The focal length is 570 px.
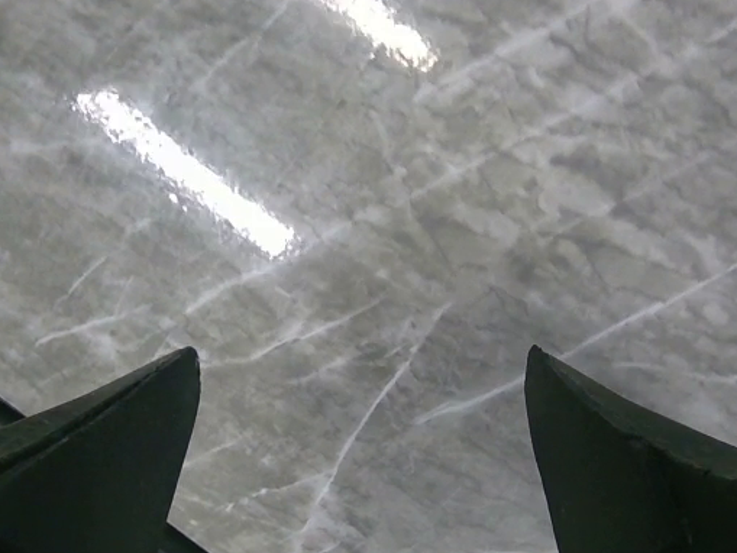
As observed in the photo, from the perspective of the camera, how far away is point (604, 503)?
94 mm

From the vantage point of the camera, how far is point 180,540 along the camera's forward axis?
0.780 ft

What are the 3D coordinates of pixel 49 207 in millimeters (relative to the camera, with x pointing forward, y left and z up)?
(218, 121, 26)

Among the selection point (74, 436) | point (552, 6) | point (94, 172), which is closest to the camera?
point (74, 436)

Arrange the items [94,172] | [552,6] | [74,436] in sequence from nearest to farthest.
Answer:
[74,436]
[552,6]
[94,172]

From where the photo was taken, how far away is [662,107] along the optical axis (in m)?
0.189

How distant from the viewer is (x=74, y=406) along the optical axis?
103 mm

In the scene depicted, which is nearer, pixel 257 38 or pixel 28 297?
pixel 257 38

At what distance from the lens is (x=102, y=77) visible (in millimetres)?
207

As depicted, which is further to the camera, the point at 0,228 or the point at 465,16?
the point at 0,228

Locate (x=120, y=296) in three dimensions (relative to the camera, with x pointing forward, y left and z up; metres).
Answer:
(0.221, 0.096, -0.008)

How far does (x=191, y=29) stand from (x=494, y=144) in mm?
112

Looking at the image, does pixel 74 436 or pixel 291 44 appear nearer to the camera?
pixel 74 436

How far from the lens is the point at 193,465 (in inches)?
9.10

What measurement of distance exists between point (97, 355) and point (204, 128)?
0.100 m

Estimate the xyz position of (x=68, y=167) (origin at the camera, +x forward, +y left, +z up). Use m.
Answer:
(0.214, 0.112, 0.041)

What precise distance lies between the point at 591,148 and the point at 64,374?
0.718 ft

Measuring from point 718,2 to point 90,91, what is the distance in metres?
0.216

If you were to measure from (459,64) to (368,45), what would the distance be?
0.104 feet

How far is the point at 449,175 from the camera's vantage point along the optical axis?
200mm

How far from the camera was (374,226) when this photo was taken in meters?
0.206

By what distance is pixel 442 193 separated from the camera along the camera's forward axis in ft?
0.662

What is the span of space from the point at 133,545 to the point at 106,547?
0.011 metres
